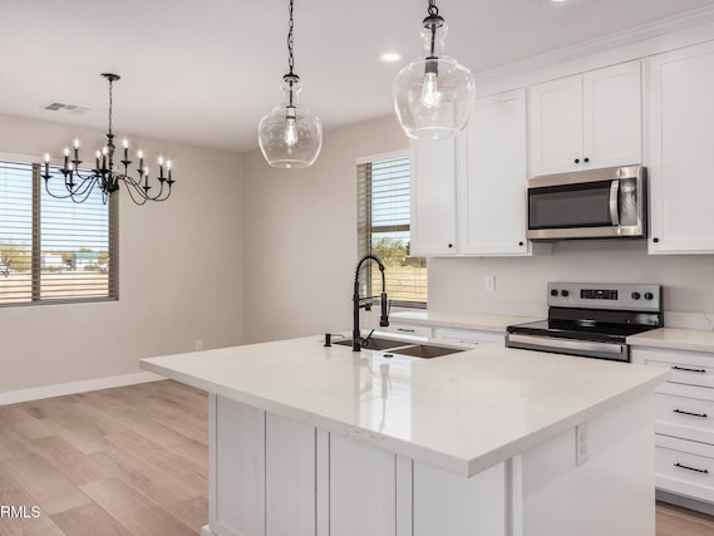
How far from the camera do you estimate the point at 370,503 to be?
1716 mm

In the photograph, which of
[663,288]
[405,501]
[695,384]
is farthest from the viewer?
[663,288]

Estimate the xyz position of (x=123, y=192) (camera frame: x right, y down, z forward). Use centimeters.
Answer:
(-229, -74, 539)

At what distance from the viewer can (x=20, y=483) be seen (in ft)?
9.99

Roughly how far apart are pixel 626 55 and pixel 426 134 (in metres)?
1.98

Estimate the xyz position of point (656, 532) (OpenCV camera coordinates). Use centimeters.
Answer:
(136, 120, 251)

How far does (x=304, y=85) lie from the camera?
3954 mm

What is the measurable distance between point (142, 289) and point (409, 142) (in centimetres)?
309

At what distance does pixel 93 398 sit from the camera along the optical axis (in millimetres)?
4934

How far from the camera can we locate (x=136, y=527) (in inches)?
101

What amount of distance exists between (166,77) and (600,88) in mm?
2767

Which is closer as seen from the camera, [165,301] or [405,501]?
[405,501]

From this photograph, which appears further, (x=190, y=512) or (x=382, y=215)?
(x=382, y=215)

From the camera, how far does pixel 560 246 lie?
3.69m

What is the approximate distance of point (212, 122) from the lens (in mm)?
4966

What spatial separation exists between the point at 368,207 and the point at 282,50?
1994 millimetres

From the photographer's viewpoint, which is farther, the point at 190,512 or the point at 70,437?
the point at 70,437

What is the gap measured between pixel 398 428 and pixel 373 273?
12.4ft

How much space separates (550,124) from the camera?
3.40 meters

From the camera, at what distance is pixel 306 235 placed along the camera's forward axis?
557cm

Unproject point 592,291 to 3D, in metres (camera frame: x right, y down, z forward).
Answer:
(1.48, 0.15, 3.48)

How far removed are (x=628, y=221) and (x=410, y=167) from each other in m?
1.64

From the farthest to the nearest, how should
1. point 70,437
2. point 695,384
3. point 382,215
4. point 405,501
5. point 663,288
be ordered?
point 382,215 > point 70,437 > point 663,288 > point 695,384 > point 405,501
